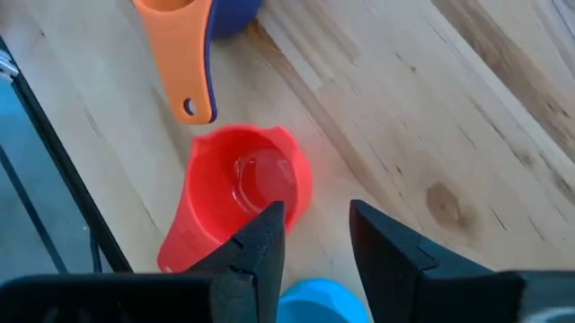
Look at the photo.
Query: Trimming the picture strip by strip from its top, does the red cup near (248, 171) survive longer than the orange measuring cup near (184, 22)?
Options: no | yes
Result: yes
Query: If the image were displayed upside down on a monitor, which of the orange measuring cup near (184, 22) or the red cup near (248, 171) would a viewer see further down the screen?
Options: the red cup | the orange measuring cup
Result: the orange measuring cup
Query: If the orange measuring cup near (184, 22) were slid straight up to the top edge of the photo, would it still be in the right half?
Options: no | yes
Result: no
